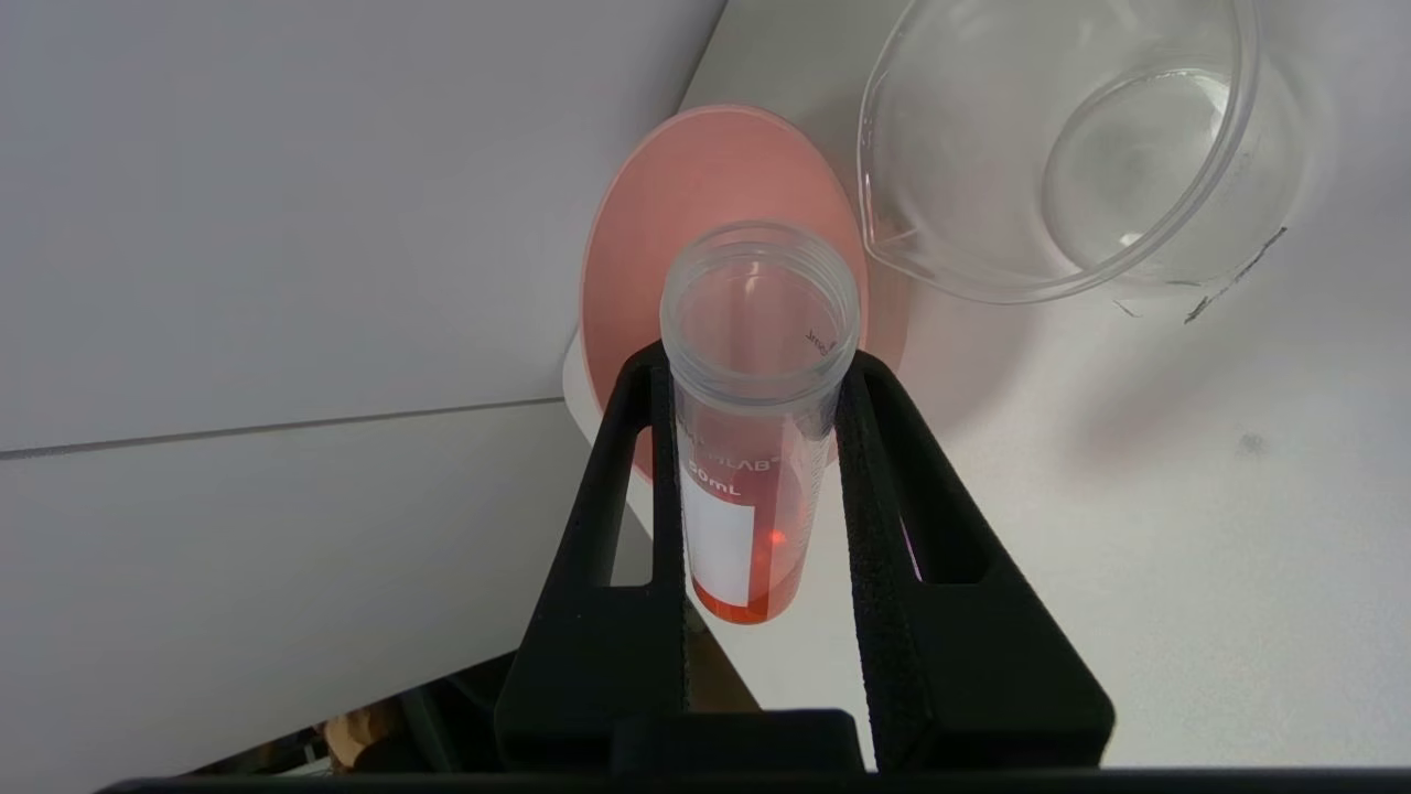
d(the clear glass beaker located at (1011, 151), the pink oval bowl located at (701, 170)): 12 centimeters
